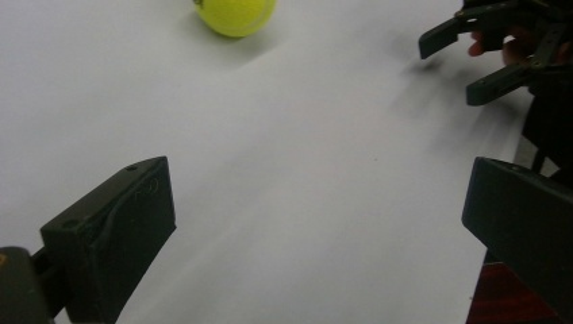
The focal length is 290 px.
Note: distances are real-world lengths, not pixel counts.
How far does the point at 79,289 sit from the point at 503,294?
0.285m

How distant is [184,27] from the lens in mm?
244

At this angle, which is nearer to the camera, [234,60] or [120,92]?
[120,92]

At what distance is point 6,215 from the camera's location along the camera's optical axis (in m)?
0.151

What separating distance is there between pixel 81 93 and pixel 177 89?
6.0 centimetres

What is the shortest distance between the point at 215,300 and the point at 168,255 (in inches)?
1.43

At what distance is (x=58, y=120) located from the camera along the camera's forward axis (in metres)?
0.180

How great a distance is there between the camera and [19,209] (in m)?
0.154

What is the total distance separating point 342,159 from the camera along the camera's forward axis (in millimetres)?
232

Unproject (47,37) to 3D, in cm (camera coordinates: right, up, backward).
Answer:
(-16.6, 8.7, -20.3)

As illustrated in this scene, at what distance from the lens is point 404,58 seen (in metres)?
0.320

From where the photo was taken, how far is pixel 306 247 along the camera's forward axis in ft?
0.625

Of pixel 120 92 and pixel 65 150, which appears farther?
pixel 120 92

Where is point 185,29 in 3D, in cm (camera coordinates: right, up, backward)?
(-8.5, 11.2, -24.4)

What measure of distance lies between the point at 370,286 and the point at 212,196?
11.9cm

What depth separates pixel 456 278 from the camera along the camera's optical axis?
21.4 cm

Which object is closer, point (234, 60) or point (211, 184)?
point (211, 184)

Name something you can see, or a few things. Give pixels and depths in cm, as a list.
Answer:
- ball (234,15): 21.5 cm
